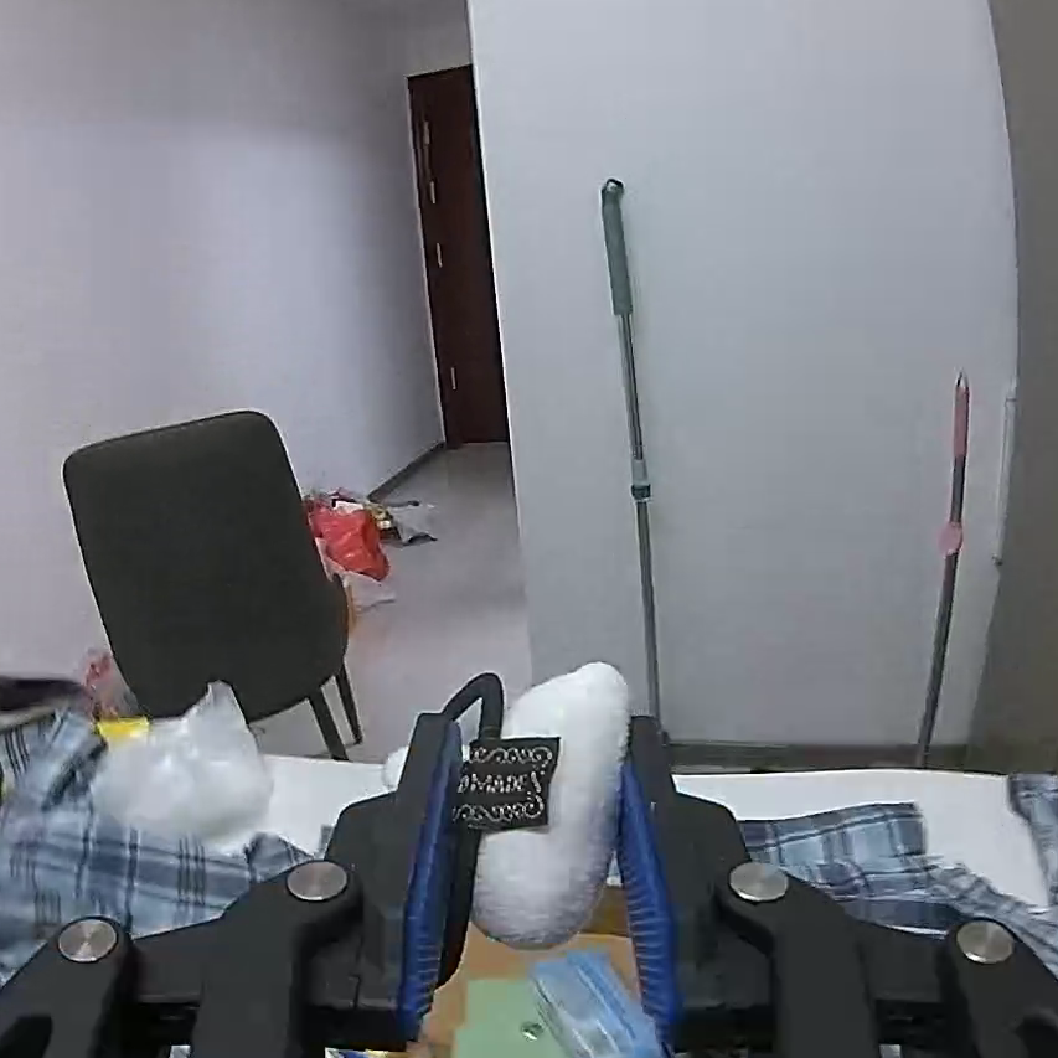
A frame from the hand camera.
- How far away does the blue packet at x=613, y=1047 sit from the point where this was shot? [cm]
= 26.9
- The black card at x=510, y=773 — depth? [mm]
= 107
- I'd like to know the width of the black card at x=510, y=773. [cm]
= 1.4
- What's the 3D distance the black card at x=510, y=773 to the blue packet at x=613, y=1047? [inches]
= 9.6
